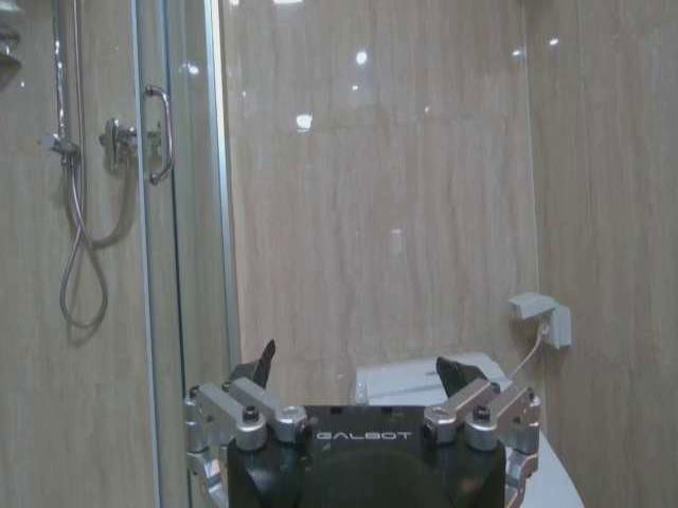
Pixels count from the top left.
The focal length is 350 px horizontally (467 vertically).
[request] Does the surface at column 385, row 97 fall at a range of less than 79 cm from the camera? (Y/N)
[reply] N
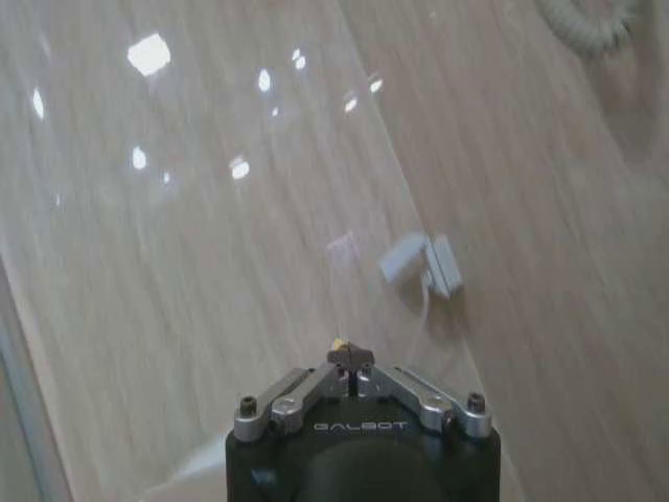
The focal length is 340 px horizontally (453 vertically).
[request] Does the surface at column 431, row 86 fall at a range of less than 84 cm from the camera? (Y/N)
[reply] Y
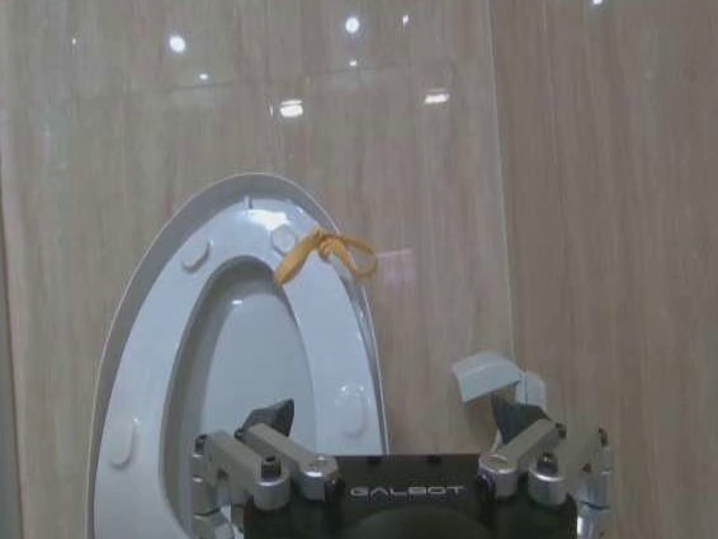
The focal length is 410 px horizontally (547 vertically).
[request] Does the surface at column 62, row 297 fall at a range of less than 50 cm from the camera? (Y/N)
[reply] N
